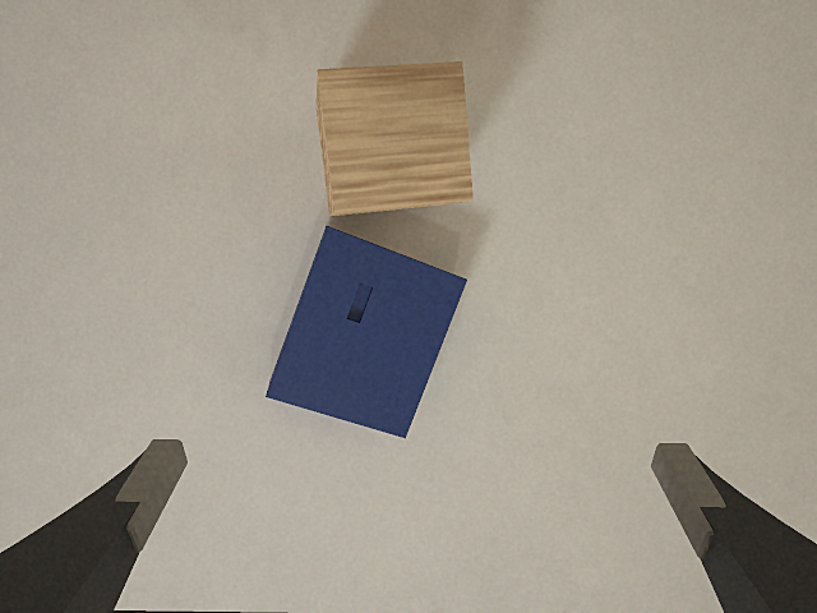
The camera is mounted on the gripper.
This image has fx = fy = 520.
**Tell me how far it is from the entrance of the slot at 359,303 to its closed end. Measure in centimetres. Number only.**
0.4

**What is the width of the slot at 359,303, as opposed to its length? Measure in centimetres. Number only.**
0.6

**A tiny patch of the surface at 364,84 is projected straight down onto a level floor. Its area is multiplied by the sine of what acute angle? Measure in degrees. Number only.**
90

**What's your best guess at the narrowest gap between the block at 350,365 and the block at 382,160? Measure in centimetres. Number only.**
0.5

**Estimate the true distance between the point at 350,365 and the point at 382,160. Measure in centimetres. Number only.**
9.6

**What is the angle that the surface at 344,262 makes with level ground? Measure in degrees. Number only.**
0

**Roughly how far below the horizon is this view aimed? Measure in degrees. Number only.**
76

